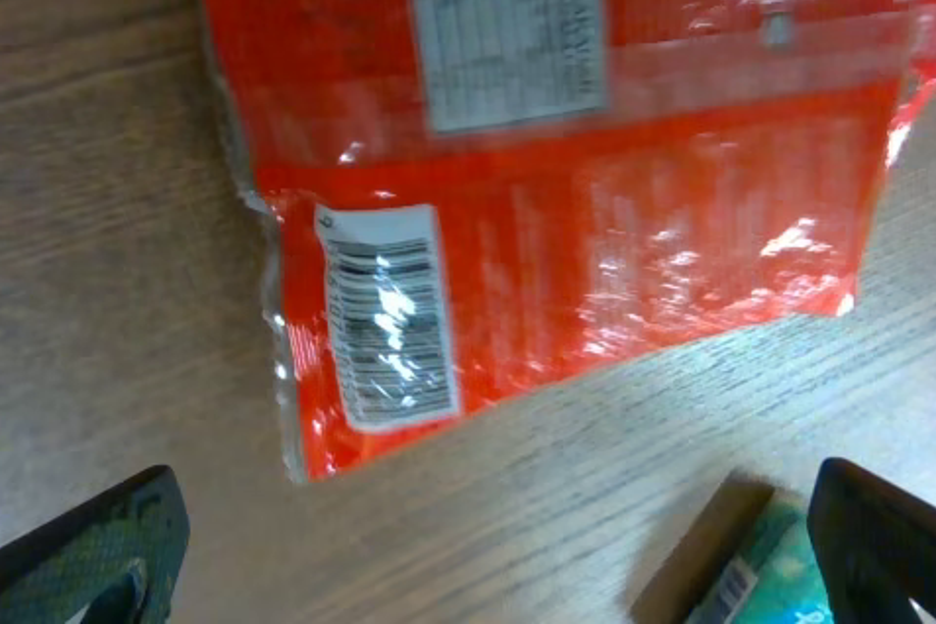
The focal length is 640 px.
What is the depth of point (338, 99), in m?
0.092
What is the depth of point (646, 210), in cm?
11.3
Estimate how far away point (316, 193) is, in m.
0.098
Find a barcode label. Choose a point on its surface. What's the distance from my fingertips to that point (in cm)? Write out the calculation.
Where the fingertips would meet: at (496, 497), depth ≈ 9.5 cm
Barcode label: at (379, 244), depth ≈ 10.1 cm
Ahead = object depth − fingertip depth = 10.1 − 9.5 = 0.6 cm
Right of the fingertips ≈ -1.9 cm
Down from the fingertips ≈ -3.8 cm
Total distance = √(ahead² + right² + down²) = √(0.6² + (-1.9)² + (-3.8)²) = 4.3 cm
